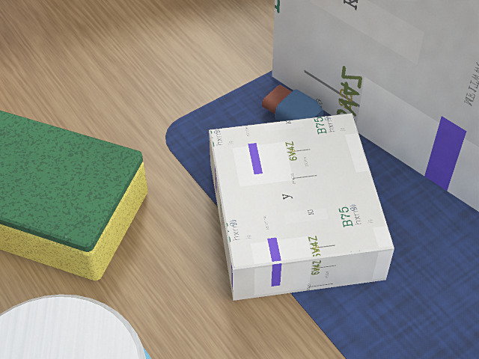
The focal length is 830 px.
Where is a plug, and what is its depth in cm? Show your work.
Position in the image: (291, 105)
Opposite edges: (262, 105), (315, 99)
Span in the image = √((315 − 262)² + (105 − 99)²) = 53 px
Real span ≈ 2.7 cm
Distance = focal length × real span / span in the image = 830 × 2.7 / 53 = 42.3 cm
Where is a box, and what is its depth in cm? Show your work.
Position in the image: (298, 207)
Opposite edges: (290, 120), (313, 288)
Span in the image = √((313 − 290)² + (288 − 120)²) = 170 px
Real span ≈ 8.1 cm
Distance = focal length × real span / span in the image = 830 × 8.1 / 170 = 39.5 cm
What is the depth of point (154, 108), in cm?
43.8
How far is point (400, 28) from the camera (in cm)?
35.7
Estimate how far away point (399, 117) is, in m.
0.394
